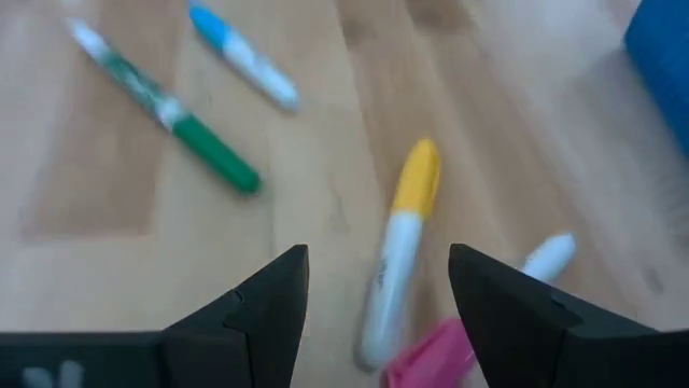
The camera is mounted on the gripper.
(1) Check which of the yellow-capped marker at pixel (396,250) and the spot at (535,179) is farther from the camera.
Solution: The spot at (535,179) is farther.
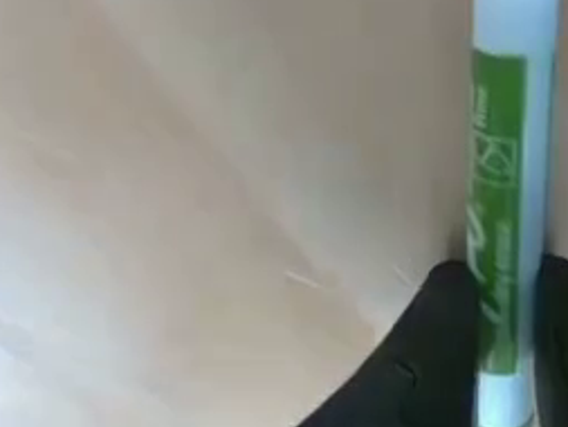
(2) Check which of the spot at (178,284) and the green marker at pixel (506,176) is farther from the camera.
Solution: The spot at (178,284) is farther.
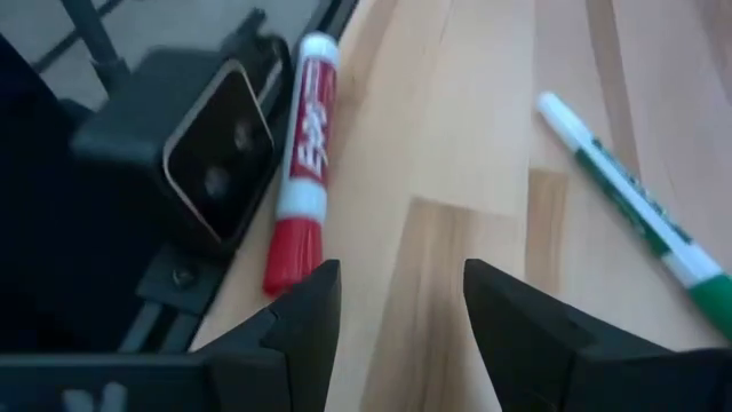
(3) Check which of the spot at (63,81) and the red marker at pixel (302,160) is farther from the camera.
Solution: The spot at (63,81) is farther.
